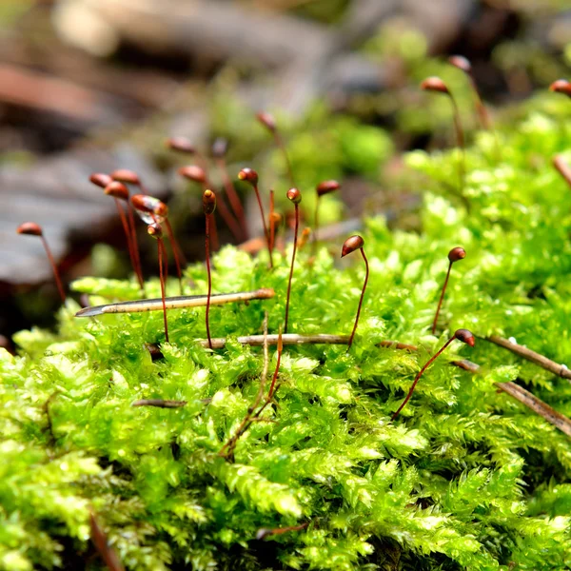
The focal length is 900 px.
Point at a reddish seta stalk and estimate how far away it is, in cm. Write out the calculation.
Pixel: (208, 217)
Edges: (206, 188), (210, 348)
Apparent size = √((210 - 206)² + (348 - 188)²) = 160 px
Physical size ≈ 2.0 cm
Depth = focal length · physical size / apparent size = 900 · 2.0 / 160 = 11.2 cm
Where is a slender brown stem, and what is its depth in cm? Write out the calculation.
Pixel: (252, 408)
Edges: (229, 458), (265, 313)
Apparent size = √((265 - 229)² + (458 - 313)²) = 149 px
Physical size ≈ 1.7 cm
Depth = focal length · physical size / apparent size = 900 · 1.7 / 149 = 10.3 cm
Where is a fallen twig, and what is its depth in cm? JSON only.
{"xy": [159, 403], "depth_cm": 10.5}
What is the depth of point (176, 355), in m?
0.11
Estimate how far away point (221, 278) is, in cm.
13.0
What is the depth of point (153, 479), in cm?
10.1
